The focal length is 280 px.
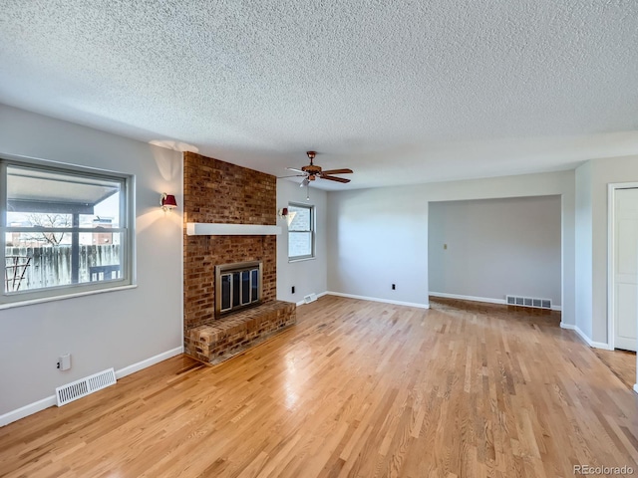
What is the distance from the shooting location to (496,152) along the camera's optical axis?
342 cm

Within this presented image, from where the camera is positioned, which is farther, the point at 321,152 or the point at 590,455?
the point at 321,152

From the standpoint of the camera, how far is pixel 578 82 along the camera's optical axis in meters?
1.82

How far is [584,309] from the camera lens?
3.97 metres

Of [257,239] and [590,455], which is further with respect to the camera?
[257,239]

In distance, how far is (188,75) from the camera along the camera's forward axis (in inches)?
69.9

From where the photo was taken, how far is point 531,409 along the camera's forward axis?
7.80 ft

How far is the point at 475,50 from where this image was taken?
151 centimetres

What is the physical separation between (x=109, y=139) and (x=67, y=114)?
1.51 feet

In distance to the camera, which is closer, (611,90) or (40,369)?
(611,90)

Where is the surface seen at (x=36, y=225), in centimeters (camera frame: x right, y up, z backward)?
(-248, 12, -244)

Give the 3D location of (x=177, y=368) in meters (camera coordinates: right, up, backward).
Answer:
(-1.58, -1.46, -3.12)

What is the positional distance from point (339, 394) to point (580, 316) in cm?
397

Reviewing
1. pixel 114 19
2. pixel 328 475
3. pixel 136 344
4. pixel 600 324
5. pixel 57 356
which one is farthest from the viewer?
pixel 600 324

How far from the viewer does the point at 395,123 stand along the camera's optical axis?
8.38 feet

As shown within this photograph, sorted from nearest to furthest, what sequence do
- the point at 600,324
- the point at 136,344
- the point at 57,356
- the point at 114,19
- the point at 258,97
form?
1. the point at 114,19
2. the point at 258,97
3. the point at 57,356
4. the point at 136,344
5. the point at 600,324

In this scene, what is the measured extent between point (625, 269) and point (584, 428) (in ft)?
8.36

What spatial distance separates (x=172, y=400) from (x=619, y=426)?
3.68 meters

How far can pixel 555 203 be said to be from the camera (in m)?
5.41

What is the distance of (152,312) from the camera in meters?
3.22

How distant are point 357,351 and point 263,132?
2.83m

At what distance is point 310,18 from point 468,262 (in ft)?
20.3

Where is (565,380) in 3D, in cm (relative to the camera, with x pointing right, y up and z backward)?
(252, -145, -285)
